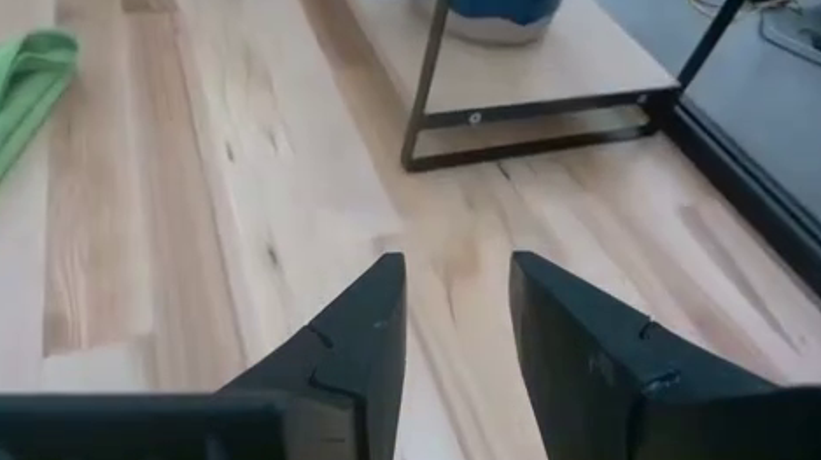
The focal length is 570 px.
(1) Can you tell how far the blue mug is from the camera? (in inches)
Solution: 14in
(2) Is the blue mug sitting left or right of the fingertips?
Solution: Right
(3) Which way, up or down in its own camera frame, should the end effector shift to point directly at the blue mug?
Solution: Up
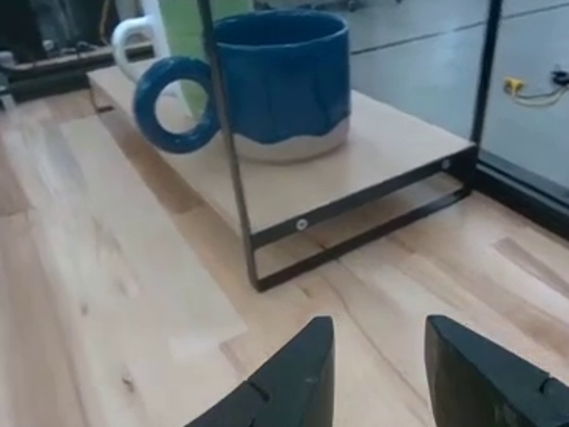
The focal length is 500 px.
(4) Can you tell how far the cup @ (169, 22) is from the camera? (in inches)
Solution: 15in
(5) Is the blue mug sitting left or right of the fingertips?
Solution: Left
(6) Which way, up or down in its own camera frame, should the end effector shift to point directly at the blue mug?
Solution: Up
